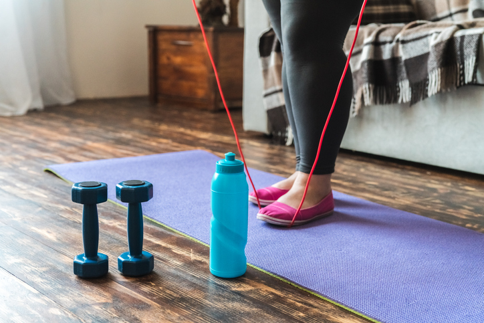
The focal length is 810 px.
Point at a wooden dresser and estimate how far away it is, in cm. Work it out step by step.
Position in the image: (195, 66)
Endpoints: (149, 60), (242, 71)
Span in the image = √((242 - 149)² + (71 - 60)²) = 94 px
Real span ≈ 53.4 cm
Depth = focal length × real span / span in the image = 810 × 53.4 / 94 = 460.1 cm
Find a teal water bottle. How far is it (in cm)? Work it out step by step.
Position in the image: (228, 218)
Endpoints: (227, 277), (230, 152)
Span in the image = √((230 - 227)² + (277 - 152)²) = 125 px
Real span ≈ 25.5 cm
Depth = focal length × real span / span in the image = 810 × 25.5 / 125 = 165.2 cm
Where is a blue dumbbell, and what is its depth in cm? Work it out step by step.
Position in the image: (90, 229)
Endpoints: (89, 182), (91, 277)
Span in the image = √((91 - 89)² + (277 - 182)²) = 95 px
Real span ≈ 19.6 cm
Depth = focal length × real span / span in the image = 810 × 19.6 / 95 = 167.1 cm
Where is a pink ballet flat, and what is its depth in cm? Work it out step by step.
Position in the image: (289, 212)
Endpoints: (257, 217), (333, 207)
Span in the image = √((333 - 257)² + (217 - 207)²) = 77 px
Real span ≈ 18.9 cm
Depth = focal length × real span / span in the image = 810 × 18.9 / 77 = 198.8 cm
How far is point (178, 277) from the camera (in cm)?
167.9
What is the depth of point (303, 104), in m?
1.978
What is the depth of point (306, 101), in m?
1.973
